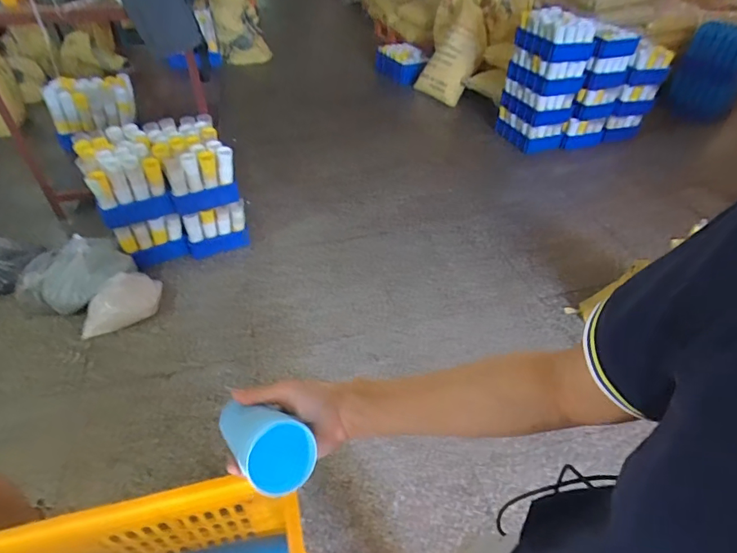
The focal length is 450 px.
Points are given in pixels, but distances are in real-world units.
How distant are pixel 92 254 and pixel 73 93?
90.1 centimetres

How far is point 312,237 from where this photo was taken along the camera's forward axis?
2021mm

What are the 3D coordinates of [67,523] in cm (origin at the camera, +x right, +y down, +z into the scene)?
(-36.1, 29.6, 53.6)

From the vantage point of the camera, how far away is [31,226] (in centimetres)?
194.5

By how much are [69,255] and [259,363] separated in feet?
2.581

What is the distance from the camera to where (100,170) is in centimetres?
156.3

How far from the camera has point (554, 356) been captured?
0.412m

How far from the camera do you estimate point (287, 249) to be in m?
1.928

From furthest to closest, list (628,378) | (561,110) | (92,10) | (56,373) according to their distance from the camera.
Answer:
(561,110), (92,10), (56,373), (628,378)

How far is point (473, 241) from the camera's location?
2.078 metres

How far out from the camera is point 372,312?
1.765 m

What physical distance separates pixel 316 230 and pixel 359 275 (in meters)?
0.323

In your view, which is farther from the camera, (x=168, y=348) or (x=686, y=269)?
(x=168, y=348)

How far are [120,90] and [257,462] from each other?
2229 millimetres

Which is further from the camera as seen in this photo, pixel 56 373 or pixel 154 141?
pixel 154 141

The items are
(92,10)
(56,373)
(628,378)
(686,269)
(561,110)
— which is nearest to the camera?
(686,269)

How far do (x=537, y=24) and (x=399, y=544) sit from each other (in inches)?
90.82

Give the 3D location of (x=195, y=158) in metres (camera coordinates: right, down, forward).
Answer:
(-0.638, -0.435, 1.648)

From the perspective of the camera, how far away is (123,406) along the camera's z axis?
1415 mm

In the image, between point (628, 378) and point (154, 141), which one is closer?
point (628, 378)

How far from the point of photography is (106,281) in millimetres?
1595

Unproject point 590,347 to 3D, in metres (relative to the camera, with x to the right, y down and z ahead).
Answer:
(0.170, 0.054, 0.343)

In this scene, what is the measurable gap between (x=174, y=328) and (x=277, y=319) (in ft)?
1.219
